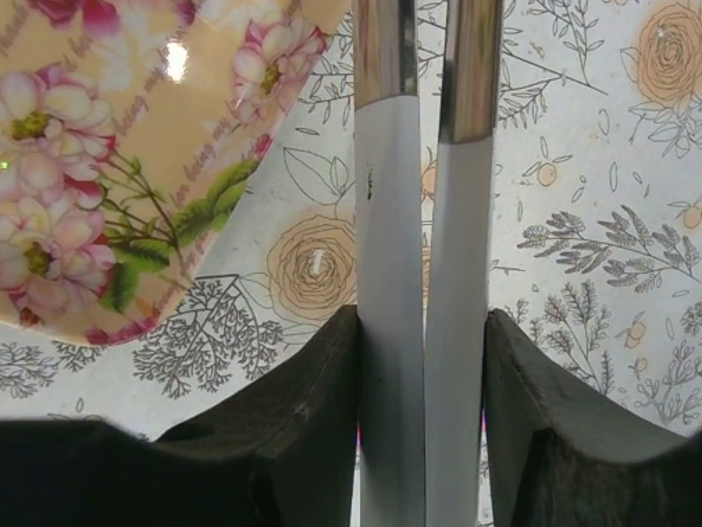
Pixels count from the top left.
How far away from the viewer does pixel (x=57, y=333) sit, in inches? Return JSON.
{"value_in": 7.1}
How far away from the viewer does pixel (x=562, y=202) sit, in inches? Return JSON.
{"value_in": 9.5}
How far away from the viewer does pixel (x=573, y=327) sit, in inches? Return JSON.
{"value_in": 10.3}
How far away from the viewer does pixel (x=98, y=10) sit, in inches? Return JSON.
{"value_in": 6.7}
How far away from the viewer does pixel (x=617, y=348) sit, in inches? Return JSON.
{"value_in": 10.8}
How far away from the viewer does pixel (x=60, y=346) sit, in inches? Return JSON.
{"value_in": 7.8}
